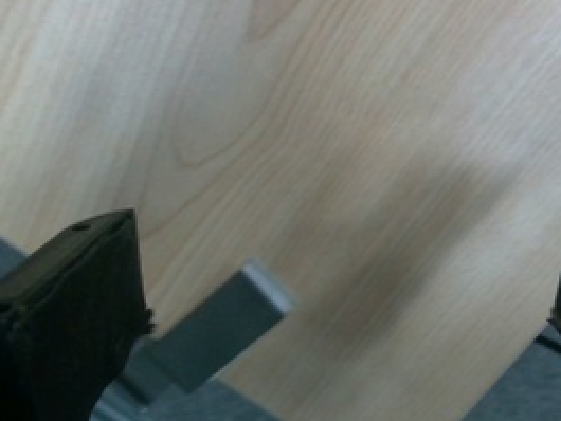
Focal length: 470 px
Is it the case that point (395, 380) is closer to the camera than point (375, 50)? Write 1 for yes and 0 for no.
0
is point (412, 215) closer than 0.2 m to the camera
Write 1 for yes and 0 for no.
1
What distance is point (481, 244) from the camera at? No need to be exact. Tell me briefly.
0.14 m.
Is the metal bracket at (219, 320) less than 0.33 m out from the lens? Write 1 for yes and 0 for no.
1
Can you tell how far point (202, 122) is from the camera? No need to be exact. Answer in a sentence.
Point (202, 122) sits about 0.14 m away.
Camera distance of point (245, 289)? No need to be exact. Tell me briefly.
Approximately 0.15 m.
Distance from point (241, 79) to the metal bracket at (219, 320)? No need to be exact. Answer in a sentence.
It comes to 0.07 m.
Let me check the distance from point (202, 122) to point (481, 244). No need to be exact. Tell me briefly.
approx 0.09 m
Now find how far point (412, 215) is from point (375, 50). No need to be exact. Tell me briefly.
Around 0.05 m.
